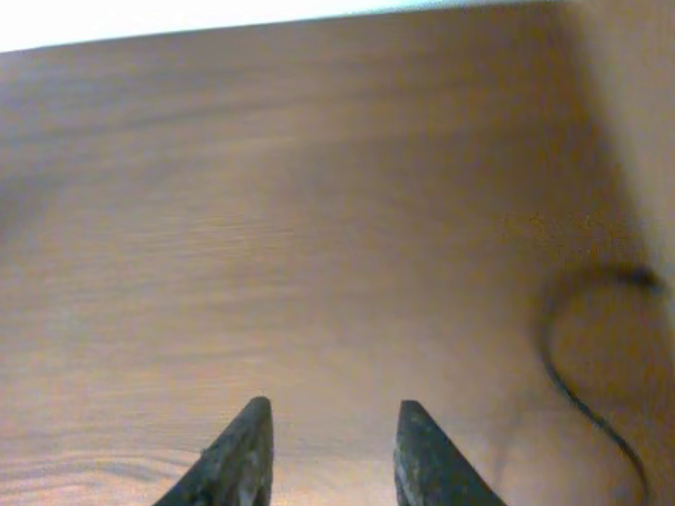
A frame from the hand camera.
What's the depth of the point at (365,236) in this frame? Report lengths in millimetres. Approx. 447mm.
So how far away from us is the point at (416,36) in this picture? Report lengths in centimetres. Approx. 51.5cm.
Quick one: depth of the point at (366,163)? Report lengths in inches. Approx. 18.5in.
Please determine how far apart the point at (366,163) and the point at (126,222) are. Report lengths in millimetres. Approx. 226mm.
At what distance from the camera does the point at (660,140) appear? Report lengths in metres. Approx. 0.412m.
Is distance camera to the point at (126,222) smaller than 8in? Nope.
